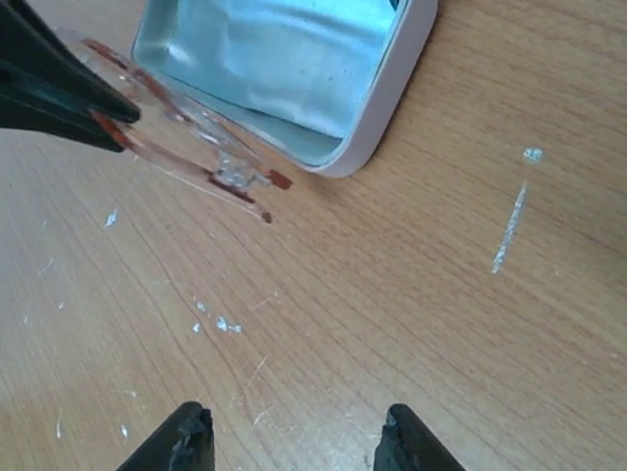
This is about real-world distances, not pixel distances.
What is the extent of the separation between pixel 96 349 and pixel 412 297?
192 mm

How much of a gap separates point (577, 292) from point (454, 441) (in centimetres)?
5.0

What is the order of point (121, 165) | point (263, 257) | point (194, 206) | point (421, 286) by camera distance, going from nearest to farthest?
1. point (421, 286)
2. point (263, 257)
3. point (194, 206)
4. point (121, 165)

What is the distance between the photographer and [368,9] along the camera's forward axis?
0.179 metres

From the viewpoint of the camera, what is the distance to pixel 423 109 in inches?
6.66

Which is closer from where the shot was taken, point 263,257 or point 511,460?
point 511,460

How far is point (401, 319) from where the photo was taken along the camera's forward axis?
6.46 inches

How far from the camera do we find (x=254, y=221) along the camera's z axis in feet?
0.706

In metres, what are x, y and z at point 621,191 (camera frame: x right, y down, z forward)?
(0.069, -0.010, 0.129)

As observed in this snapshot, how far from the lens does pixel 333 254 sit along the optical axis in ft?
0.607

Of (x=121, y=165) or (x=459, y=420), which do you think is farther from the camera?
(x=121, y=165)

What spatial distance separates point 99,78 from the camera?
20.5 cm

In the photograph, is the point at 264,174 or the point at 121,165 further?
the point at 121,165

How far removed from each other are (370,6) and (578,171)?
0.084 metres

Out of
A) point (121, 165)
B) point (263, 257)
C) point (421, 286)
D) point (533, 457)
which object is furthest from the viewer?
point (121, 165)

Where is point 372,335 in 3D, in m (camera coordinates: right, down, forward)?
(0.018, 0.030, 0.170)

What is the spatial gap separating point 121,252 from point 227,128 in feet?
0.324

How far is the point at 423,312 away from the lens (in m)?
0.159

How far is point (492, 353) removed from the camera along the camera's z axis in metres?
0.144

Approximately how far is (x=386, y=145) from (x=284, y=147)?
0.036 meters

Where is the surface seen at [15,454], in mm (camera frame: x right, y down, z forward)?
(-187, 137, 341)

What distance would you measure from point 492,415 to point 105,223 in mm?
230

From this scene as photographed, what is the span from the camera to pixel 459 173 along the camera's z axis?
0.517 feet
